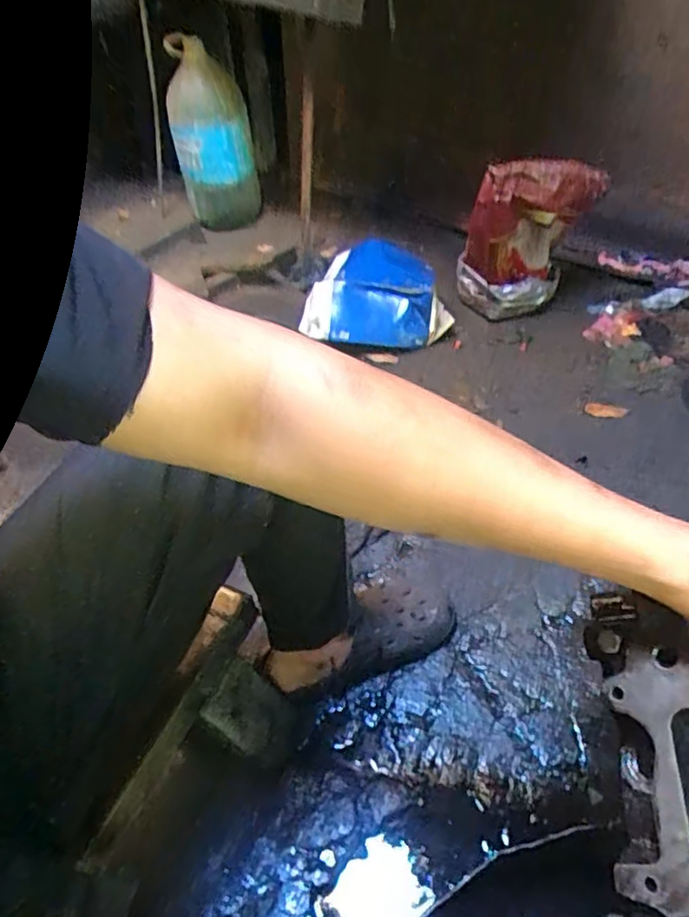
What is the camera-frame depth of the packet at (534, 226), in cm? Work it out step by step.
Edge pixels: (563, 158), (482, 317)
Real size parallel to the image plane: about 35.9 cm
Size in pixels = sqrt((563 - 482)^2 + (317 - 158)^2) = 178 px
Focal length: about 580 px
Depth = focal length * real size / size in pixels = 580 * 35.9 / 178 = 117.0 cm
